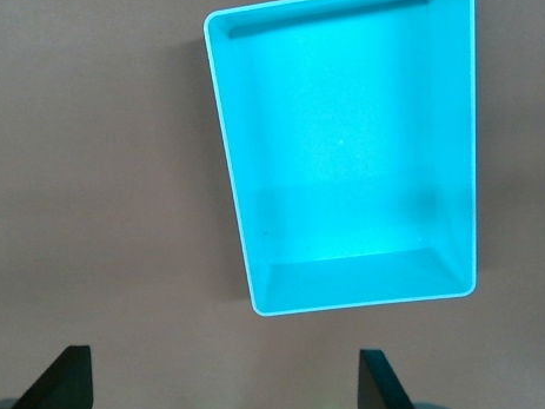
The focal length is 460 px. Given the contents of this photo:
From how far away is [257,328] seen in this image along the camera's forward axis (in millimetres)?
631

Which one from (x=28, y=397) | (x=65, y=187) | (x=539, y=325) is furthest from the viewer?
(x=539, y=325)

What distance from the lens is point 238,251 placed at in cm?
59.2

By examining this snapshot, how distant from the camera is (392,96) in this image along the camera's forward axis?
52.0 cm

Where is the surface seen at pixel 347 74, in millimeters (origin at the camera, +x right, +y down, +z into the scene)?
(85, -146, 513)

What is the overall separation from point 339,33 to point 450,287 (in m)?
0.300

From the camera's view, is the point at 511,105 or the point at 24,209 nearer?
the point at 511,105

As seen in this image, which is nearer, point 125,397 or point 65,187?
point 65,187

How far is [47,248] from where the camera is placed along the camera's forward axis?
59.9 centimetres

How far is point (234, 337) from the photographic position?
63.8 cm

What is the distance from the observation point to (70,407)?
0.133 m

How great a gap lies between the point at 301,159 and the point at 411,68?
0.525 feet

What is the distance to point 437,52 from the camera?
481 millimetres

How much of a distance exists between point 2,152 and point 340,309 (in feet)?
1.571

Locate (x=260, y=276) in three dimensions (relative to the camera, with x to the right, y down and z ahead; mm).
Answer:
(-14, 83, 533)

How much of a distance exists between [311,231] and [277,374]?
8.86 inches

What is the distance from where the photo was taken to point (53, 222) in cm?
58.6

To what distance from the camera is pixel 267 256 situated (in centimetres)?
59.1

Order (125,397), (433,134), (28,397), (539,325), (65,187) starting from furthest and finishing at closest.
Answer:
(125,397) > (539,325) > (65,187) > (433,134) > (28,397)

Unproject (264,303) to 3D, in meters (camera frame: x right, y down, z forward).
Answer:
(-0.010, 0.112, 0.520)

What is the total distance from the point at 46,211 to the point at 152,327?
8.35 inches

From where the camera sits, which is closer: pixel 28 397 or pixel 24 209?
pixel 28 397

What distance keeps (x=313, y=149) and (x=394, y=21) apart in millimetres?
165
